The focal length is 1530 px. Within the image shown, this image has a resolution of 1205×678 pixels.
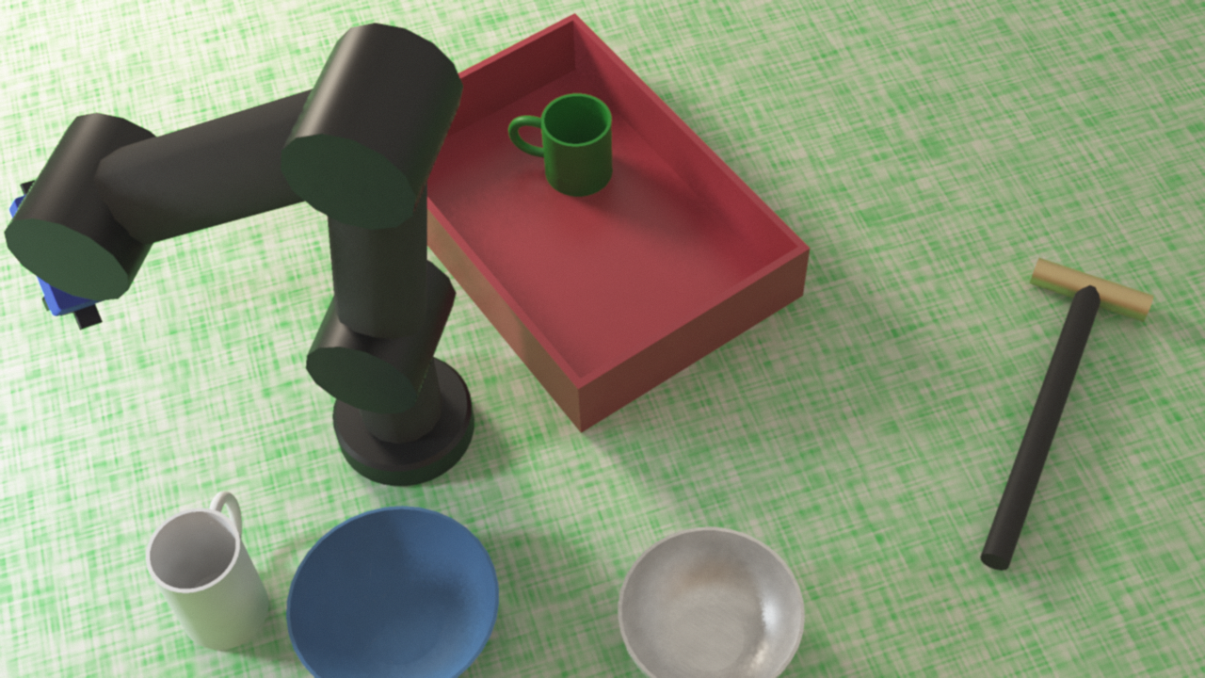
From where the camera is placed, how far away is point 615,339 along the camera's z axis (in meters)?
1.444

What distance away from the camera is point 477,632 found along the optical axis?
125.7cm

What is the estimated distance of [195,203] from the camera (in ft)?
3.527

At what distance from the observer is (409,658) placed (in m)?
1.269

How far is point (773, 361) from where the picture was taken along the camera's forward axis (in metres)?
1.430

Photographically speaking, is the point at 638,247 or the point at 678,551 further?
the point at 638,247

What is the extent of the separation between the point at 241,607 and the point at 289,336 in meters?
0.307

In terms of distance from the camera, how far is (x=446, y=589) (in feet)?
4.267

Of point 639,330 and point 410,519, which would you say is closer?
point 410,519

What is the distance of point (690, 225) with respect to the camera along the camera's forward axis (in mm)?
1518

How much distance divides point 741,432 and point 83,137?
24.29 inches

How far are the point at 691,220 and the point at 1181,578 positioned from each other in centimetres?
56.1

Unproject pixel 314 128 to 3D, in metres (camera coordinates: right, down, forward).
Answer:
(-0.186, -0.136, 0.991)

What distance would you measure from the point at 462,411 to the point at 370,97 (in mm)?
428

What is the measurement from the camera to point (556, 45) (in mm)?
1594

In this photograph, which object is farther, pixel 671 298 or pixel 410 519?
pixel 671 298

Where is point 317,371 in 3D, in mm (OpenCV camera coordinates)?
(-231, 26, 1245)
